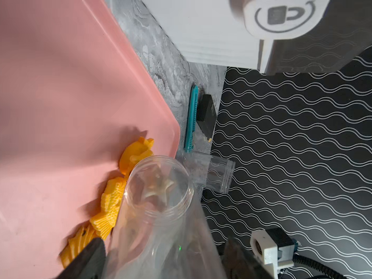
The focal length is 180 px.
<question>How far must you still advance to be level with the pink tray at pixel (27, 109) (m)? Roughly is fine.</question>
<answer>0.05 m</answer>
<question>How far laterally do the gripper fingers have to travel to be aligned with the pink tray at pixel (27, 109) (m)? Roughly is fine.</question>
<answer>left by 0.09 m</answer>
